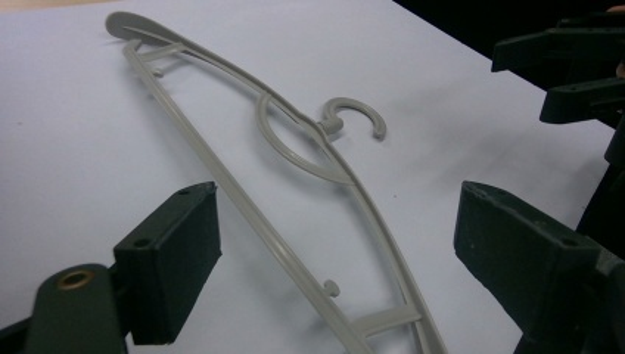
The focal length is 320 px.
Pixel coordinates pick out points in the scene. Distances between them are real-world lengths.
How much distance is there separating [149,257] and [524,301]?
0.082m

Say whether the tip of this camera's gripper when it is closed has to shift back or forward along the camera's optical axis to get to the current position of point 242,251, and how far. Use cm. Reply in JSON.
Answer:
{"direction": "forward", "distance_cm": 9.7}

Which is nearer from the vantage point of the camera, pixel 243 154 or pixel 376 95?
pixel 243 154

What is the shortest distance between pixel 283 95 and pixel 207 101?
77 mm

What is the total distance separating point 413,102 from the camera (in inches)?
14.81

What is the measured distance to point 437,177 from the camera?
11.90 inches

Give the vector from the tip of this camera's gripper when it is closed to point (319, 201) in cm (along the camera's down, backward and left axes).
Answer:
(1.1, -13.8, 0.5)

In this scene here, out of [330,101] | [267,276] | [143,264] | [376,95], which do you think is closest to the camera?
[143,264]

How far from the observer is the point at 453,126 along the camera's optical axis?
1.197 feet

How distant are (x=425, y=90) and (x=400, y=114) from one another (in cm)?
7.5

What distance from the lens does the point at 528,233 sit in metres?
0.071

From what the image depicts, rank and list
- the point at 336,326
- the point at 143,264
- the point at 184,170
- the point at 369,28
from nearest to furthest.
the point at 143,264 → the point at 336,326 → the point at 184,170 → the point at 369,28

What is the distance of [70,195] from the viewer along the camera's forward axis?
0.676 ft

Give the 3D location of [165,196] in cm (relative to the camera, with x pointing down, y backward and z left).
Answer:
(1.4, -22.2, 10.2)

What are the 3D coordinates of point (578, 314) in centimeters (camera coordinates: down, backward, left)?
(2.9, -6.6, -5.5)

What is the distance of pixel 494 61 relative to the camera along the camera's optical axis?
25.8 cm

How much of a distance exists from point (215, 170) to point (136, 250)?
173 mm

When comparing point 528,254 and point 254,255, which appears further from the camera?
point 254,255

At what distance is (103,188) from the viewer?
0.215 metres

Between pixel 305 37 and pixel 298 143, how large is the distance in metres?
0.198

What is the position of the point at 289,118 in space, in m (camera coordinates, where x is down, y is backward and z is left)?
(-0.056, -0.306, 0.022)

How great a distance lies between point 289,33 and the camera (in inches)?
16.23

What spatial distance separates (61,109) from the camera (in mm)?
248

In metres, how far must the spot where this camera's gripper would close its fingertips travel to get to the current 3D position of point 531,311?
0.062

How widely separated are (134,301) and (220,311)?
129 mm

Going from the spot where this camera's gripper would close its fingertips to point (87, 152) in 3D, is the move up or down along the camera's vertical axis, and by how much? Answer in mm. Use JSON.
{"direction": "up", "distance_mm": 25}

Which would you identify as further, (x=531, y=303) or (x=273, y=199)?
(x=273, y=199)
